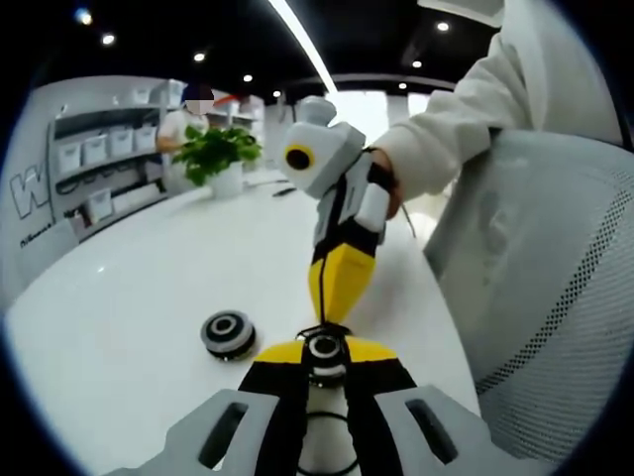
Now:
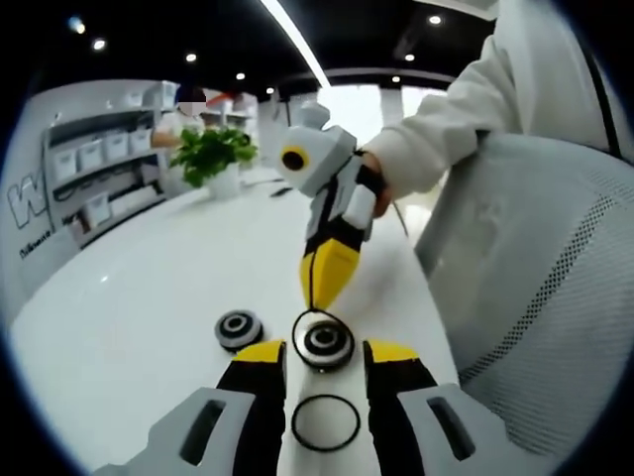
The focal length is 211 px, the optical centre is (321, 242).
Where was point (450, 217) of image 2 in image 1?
[461, 218]
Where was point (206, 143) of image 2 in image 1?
[210, 140]
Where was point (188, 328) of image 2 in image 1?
[175, 328]
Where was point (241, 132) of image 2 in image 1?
[246, 132]
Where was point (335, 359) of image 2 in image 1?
[336, 372]
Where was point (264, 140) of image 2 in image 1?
[269, 142]
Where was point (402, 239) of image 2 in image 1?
[412, 243]
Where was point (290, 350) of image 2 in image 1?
hidden
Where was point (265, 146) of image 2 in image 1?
[271, 148]
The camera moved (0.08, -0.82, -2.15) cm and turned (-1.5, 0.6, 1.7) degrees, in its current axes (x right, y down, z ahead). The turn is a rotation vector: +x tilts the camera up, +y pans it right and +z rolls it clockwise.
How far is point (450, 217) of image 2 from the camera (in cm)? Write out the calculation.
In image 1: (461, 218)
Lens distortion: too large to triangulate
Depth by eye ≈ 25.1 cm
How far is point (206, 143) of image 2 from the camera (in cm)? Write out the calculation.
In image 1: (210, 140)
Lens distortion: too large to triangulate
Depth by eye ≈ 62.5 cm
